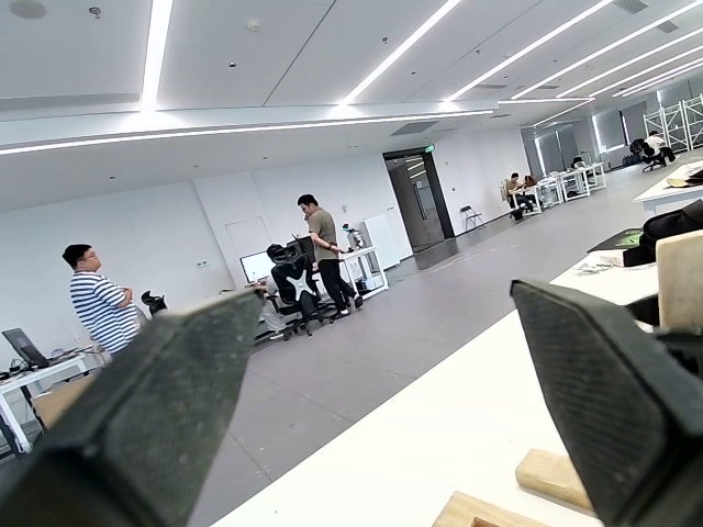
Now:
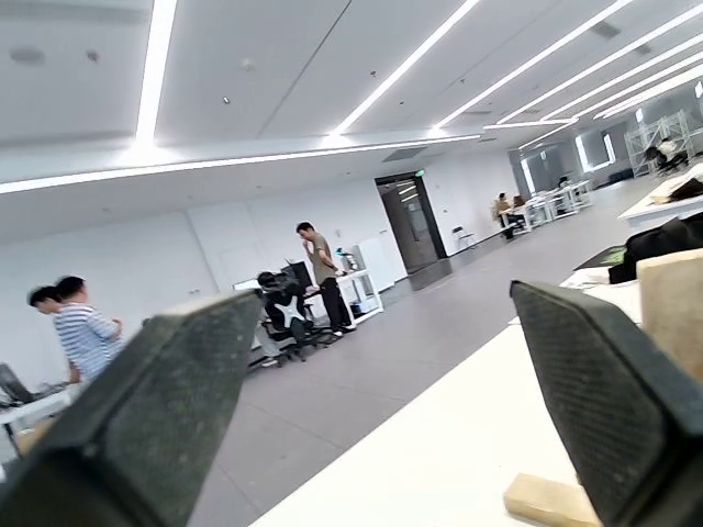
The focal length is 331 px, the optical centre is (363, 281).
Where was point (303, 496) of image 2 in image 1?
[318, 462]
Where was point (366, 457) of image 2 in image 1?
[378, 428]
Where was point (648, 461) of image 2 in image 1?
on the gripper
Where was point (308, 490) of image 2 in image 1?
[322, 456]
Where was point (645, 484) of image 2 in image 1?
on the gripper
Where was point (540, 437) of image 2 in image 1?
hidden
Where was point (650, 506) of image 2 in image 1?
on the gripper
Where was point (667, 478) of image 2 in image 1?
on the gripper
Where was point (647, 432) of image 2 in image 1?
on the gripper
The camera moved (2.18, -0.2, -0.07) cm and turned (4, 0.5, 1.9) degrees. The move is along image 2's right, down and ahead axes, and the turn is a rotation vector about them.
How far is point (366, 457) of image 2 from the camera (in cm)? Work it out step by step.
Match in image 1: (378, 428)
Lens distortion: small
With the camera's turn undone = (378, 428) rotated by (-4, -0.5, -1.9) degrees = (381, 456)
Shift in x = 381 - 366 = 15 px
Pixels from centre = 381 - 363 = 18 px
Depth = (focal length * move right - pixels from centre * move ahead) / shift = (331 * 2.18 - 18 * (-0.07)) / 15 = (721.58 - (-1.26)) / 15 = 722.84 / 15 = 48.2 cm
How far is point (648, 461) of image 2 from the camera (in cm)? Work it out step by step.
Match in image 1: it moves with the camera, so can't triangulate
Depth by eye: about 5.1 cm
